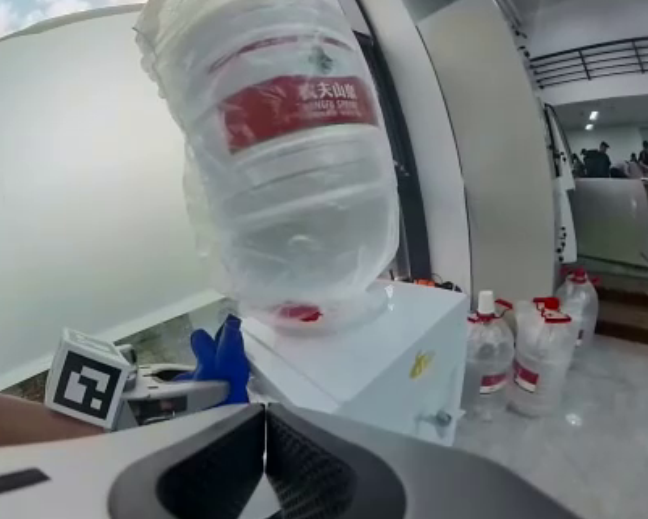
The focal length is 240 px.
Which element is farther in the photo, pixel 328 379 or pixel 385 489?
pixel 328 379

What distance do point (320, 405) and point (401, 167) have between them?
1.359 meters

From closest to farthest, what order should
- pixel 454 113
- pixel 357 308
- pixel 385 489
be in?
pixel 385 489 < pixel 357 308 < pixel 454 113

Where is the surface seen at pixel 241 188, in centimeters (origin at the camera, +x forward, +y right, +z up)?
(22.1, -7.6, 6.9)

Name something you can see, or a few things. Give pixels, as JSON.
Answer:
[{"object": "big water bottle", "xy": [281, 138]}, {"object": "white water dispenser", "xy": [378, 348]}]

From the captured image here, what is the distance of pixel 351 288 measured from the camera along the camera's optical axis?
273mm

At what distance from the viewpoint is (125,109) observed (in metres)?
0.574

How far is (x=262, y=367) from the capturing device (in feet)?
0.821

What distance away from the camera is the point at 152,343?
0.788m

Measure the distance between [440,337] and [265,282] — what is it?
0.719 feet

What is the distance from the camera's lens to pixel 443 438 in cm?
34.8

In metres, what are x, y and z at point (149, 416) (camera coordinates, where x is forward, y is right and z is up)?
(0.172, -0.169, -0.156)

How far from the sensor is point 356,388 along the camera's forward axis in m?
0.199

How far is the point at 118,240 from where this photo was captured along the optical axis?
0.587 metres

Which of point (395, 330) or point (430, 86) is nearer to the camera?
point (395, 330)

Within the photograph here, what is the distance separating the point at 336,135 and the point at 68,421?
0.366 m

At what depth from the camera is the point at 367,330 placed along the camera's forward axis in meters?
0.282

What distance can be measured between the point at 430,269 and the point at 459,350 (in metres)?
1.195
